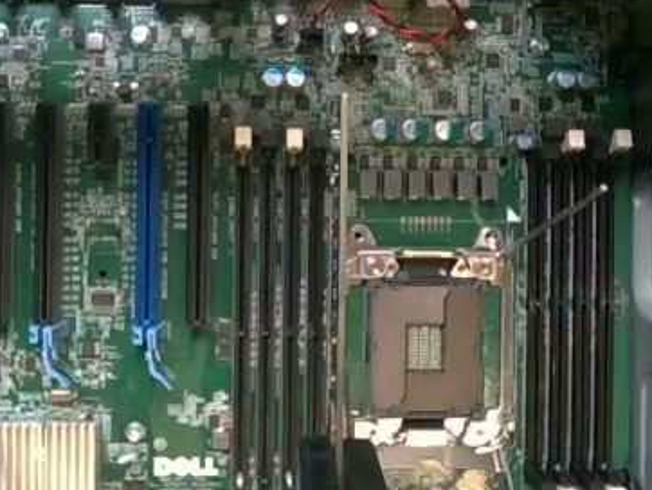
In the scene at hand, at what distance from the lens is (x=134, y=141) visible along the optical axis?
290 mm

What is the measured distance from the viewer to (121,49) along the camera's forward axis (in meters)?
0.29

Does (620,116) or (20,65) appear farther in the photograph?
(620,116)

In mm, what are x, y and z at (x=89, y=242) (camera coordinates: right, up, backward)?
(-99, 1, -291)

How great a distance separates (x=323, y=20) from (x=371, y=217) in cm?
8.6

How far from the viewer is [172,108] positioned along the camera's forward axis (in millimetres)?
291

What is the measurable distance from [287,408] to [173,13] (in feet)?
0.57

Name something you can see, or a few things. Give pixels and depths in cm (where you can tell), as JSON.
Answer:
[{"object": "ram", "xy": [339, 258]}, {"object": "socket", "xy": [424, 341], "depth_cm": 30.8}]

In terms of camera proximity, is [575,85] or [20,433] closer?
[20,433]

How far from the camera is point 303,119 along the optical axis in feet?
0.96

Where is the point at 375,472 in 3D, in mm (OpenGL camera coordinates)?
(8, -39, -125)

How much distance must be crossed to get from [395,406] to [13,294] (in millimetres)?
166

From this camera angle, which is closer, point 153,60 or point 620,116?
point 153,60

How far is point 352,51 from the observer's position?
29.7cm

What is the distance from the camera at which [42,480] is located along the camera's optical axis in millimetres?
288

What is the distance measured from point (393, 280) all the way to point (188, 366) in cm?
9.4

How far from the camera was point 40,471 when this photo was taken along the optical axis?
287 mm

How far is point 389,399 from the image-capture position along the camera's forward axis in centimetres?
30.7
